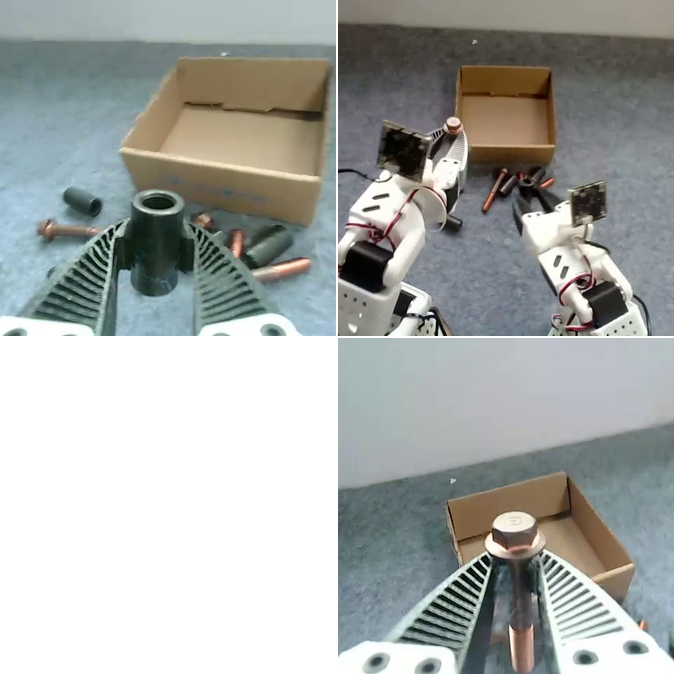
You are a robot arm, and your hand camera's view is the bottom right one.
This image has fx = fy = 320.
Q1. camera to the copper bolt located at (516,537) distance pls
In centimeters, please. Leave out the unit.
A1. 10.8

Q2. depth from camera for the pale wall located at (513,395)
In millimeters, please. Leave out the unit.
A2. 454

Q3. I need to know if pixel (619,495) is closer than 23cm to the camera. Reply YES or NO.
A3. NO.

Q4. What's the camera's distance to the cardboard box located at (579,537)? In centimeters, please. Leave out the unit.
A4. 38.1

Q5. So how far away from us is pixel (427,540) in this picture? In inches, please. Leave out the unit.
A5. 15.6

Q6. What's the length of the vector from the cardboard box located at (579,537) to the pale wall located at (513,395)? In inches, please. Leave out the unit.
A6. 8.9

